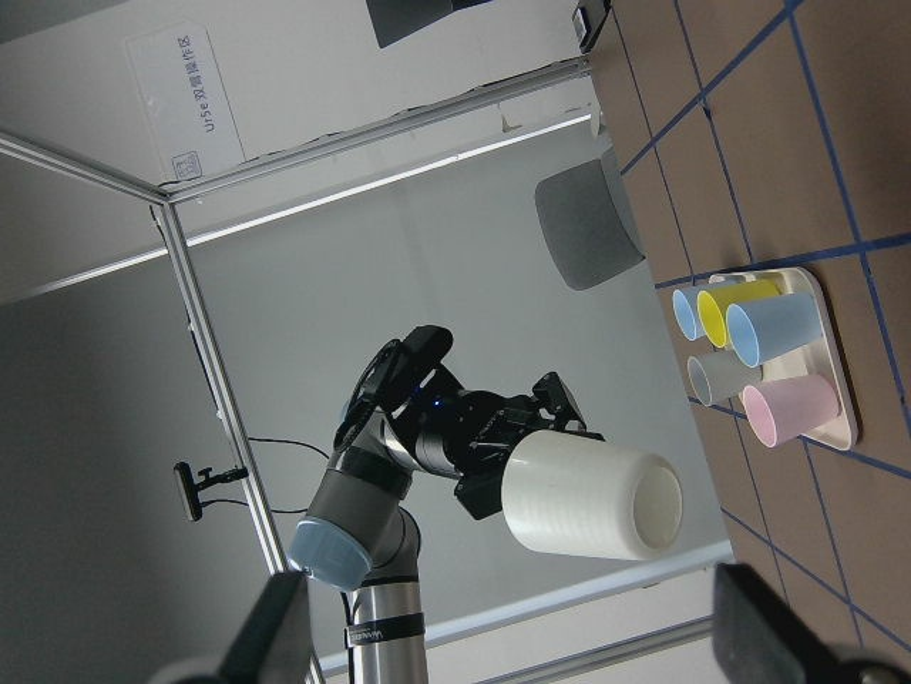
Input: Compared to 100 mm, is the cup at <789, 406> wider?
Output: nope
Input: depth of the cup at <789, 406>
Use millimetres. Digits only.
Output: 751
